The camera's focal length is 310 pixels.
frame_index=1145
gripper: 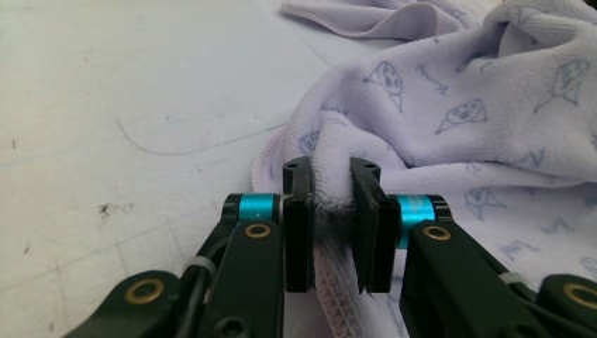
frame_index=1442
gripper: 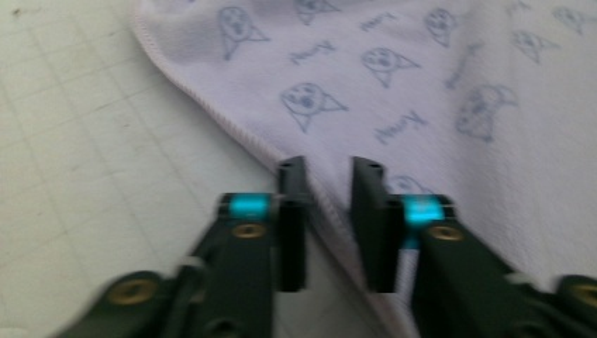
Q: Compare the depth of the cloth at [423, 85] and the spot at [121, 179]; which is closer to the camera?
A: spot at [121, 179]
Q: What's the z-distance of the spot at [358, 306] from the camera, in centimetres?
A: 9.6
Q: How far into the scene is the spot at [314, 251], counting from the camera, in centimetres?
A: 9.1
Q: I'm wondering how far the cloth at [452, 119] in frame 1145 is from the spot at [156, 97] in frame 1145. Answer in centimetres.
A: 16.4
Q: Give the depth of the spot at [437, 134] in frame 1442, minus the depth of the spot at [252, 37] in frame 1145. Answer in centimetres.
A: -10.6
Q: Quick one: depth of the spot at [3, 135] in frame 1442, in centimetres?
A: 11.8
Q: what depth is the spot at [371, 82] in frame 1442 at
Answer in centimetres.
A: 14.2
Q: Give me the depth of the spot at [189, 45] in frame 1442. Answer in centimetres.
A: 14.0
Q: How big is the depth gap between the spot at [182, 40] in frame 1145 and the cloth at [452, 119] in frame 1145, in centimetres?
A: 5.2
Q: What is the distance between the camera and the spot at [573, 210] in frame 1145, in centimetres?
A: 15.6
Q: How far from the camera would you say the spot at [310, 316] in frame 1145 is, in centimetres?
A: 10.6
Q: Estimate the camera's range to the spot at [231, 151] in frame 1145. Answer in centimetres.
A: 15.8
